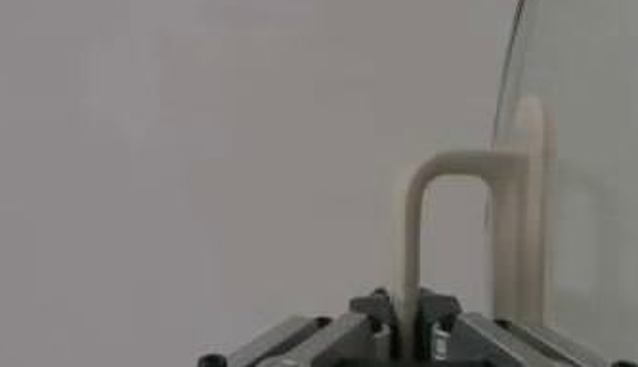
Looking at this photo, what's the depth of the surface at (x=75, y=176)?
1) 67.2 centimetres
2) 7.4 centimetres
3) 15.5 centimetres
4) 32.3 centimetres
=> 1) 67.2 centimetres
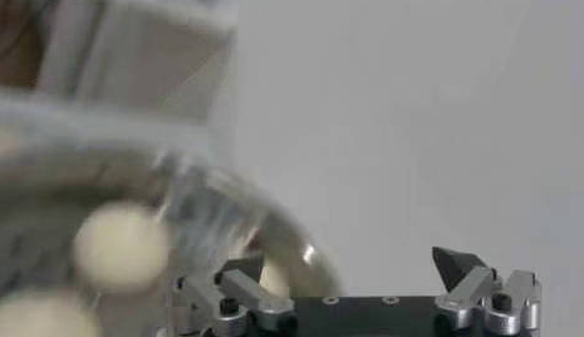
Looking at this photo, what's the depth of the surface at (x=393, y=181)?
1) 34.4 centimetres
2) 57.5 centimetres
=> 2) 57.5 centimetres
